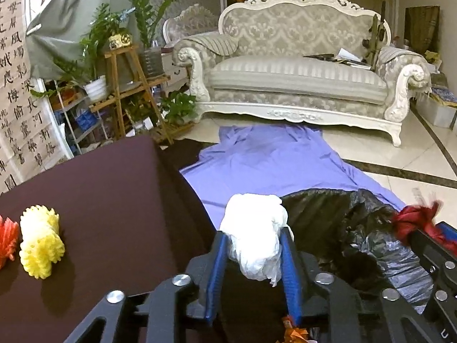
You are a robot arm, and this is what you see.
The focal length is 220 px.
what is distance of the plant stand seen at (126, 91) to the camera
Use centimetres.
About 109.6cm
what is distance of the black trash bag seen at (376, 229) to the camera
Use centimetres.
About 27.9cm
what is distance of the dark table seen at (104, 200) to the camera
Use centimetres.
About 21.4cm
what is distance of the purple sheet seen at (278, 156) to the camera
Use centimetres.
About 131.3cm
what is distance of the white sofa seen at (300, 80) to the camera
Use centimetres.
About 129.9cm
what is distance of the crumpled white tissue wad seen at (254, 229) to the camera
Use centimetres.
About 10.8cm
